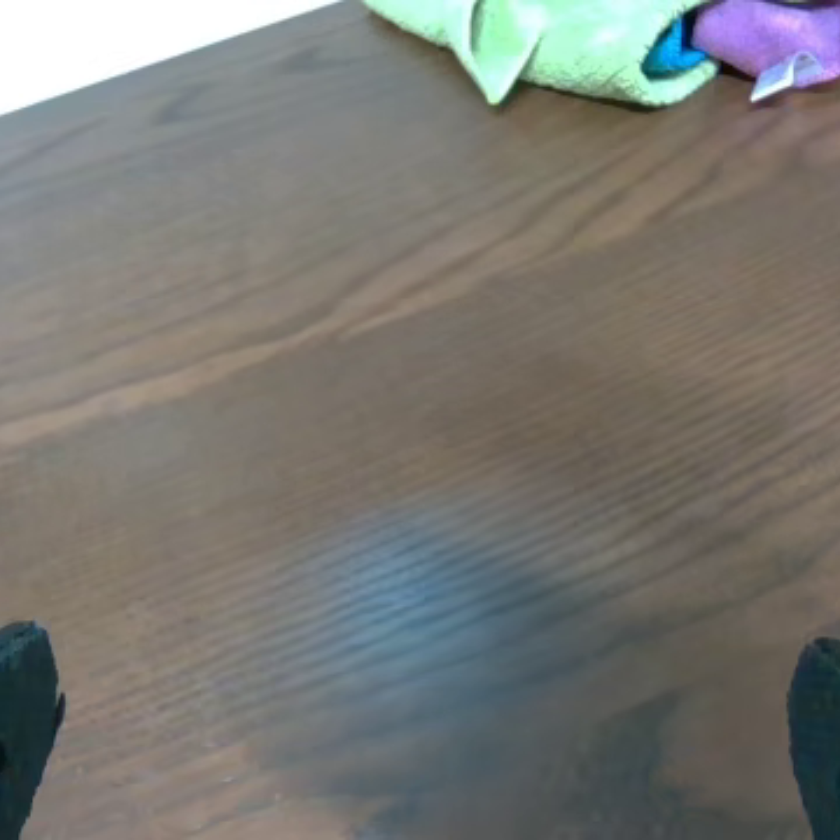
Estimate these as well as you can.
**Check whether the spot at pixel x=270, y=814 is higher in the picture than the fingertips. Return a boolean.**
false

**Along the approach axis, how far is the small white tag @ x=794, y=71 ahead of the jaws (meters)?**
0.322 meters

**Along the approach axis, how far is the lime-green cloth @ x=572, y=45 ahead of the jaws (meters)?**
0.353 meters

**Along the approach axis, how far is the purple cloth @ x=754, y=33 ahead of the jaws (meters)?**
0.335 meters

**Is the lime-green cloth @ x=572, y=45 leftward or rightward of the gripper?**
right

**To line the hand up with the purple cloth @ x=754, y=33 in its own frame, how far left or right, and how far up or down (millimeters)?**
right: 160 millimeters and up: 89 millimeters

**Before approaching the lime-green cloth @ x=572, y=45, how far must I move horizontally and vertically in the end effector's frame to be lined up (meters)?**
right: 0.076 meters and up: 0.084 meters

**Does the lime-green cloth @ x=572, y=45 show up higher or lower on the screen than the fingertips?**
higher

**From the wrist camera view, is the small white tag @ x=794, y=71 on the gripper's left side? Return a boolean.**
false

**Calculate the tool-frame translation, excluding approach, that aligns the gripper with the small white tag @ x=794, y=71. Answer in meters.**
right: 0.177 meters and up: 0.072 meters

